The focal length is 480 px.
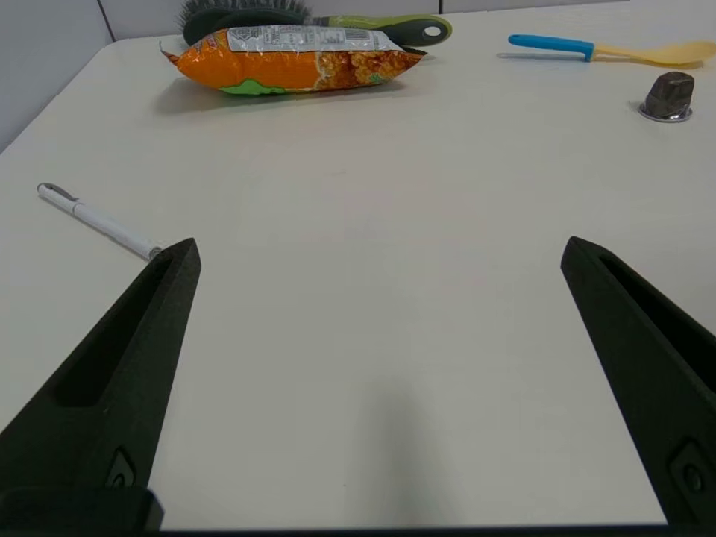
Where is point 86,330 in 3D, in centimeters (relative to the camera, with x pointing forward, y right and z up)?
(23.9, -13.7, -3.1)

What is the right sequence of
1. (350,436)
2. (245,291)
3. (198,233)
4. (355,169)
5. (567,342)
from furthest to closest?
(355,169) > (198,233) > (245,291) > (567,342) > (350,436)

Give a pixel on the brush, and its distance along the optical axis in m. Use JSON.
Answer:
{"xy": [388, 27], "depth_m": 0.447}

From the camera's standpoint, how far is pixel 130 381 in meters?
0.077

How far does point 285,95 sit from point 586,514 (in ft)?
1.305

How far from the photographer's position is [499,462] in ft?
0.586

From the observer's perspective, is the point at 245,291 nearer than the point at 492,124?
Yes

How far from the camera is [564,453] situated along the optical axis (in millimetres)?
180

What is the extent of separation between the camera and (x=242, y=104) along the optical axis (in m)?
0.435

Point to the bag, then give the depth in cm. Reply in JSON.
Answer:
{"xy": [295, 64], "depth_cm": 39.5}

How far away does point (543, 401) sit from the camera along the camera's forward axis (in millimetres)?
196

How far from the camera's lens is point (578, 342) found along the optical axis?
0.217m

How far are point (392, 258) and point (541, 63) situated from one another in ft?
1.032

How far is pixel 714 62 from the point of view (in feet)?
1.441

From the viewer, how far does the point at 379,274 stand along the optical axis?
0.848 ft

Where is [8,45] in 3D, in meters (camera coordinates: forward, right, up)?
(0.416, -0.307, 0.196)

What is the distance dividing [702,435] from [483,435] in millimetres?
121

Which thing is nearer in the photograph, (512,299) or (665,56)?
(512,299)

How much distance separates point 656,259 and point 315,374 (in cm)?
18.9
